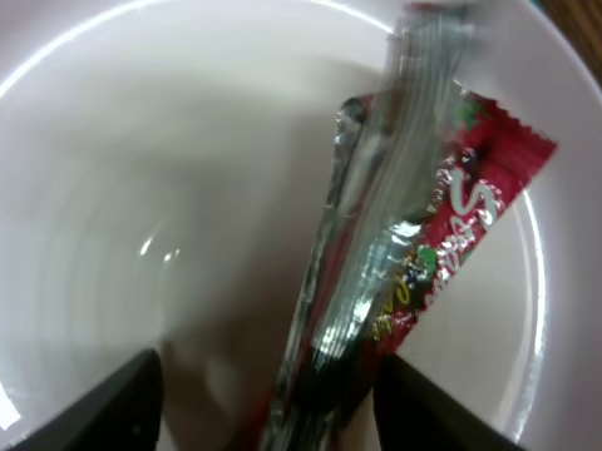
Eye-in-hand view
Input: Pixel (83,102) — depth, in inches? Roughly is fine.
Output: about 4 in
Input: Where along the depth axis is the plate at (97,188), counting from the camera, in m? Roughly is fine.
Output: about 0.09 m
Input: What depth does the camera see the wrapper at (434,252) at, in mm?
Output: about 83 mm
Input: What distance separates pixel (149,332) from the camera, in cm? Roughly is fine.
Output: about 10 cm
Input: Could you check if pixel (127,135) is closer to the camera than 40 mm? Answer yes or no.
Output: no
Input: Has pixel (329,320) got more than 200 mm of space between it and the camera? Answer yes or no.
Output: no
